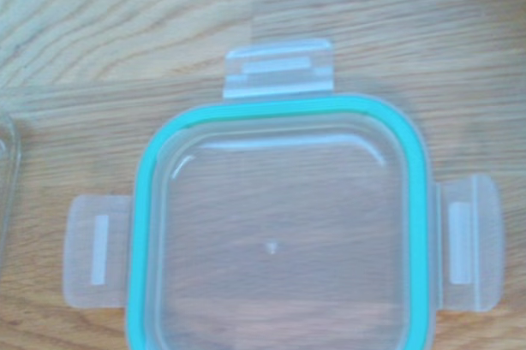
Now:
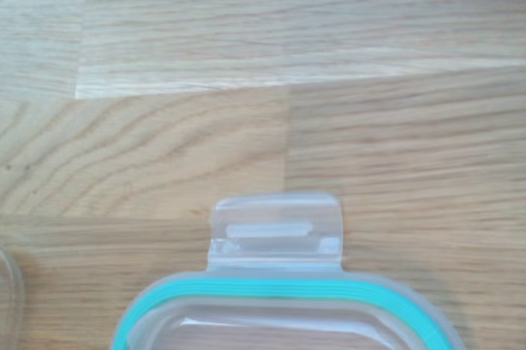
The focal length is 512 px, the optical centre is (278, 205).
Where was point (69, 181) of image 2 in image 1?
[59, 55]
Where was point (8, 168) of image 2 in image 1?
out of view
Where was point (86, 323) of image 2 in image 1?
[80, 169]
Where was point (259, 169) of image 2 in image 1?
[230, 33]
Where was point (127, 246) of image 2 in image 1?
[116, 103]
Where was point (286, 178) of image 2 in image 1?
[253, 38]
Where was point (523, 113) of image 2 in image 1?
out of view
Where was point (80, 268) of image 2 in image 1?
[72, 125]
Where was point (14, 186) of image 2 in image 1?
[5, 64]
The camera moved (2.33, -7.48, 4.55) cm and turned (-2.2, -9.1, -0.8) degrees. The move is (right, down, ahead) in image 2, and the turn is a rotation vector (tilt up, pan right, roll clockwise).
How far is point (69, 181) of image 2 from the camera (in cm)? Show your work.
In image 1: (59, 55)
Lens distortion: small
Corrected for the turn = (59, 55) rotated by (2.2, 9.1, 0.8) degrees = (150, 39)
Parallax in y = 39 − 181 = -142 px
Pixels from centre = 39 − 205 = -166 px
Depth = (focal length × move down − pixels from centre × move ahead) / parallax = (512 × (-7.48) − (-166) × 4.55) / (-142) = (-3829.76 − (-755.3)) / (-142) = -3074.46 / (-142) = 21.7 cm
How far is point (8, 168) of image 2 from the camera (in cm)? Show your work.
In image 1: out of view, so can't triangulate
Estimated depth ≈ 23.2 cm
